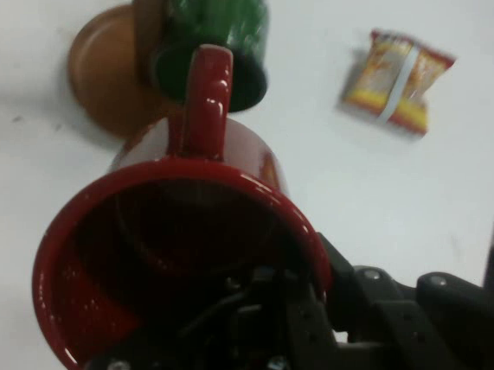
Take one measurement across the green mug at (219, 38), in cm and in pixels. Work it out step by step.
Real span: about 7.3 cm
Endpoints: (168, 29), (264, 47)
Apparent span = sqrt((264 - 168)^2 + (47 - 29)^2) = 98 px
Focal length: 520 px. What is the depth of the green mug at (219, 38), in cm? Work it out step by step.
Distance from the camera = focal length * real span / apparent span = 520 * 7.3 / 98 = 38.7 cm
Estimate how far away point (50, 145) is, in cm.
46.4
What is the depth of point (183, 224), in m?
0.209
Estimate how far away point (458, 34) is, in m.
0.558
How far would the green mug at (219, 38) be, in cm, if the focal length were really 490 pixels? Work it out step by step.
Distance from the camera = focal length * real span / apparent span = 490 * 7.3 / 98 = 36.5 cm
